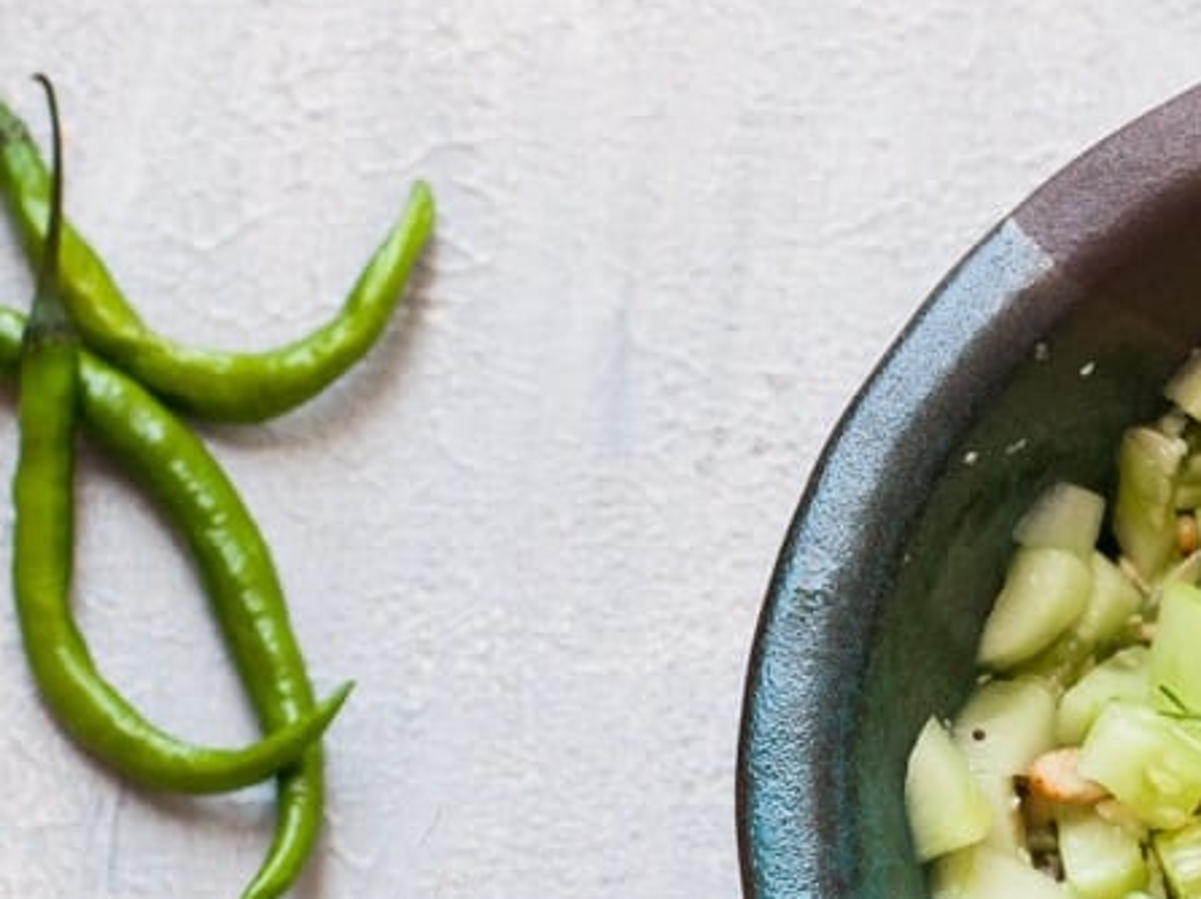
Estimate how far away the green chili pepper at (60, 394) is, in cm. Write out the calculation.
Edge pixels: (36, 80), (342, 712)
Actual span ≈ 9.9 cm
Span in the image = sqrt((342 - 36)^2 + (712 - 80)^2) = 702 px
Focal length ≈ 5690 px
Depth = focal length * actual span / span in the image = 5690 * 9.9 / 702 = 80.2 cm
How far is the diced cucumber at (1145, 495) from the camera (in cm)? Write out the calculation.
Edge pixels: (1157, 427), (1144, 580)
Actual span ≈ 2.0 cm
Span in the image = sqrt((1157 - 1144)^2 + (580 - 427)^2) = 154 px
Depth = focal length * actual span / span in the image = 5690 * 2.0 / 154 = 73.9 cm
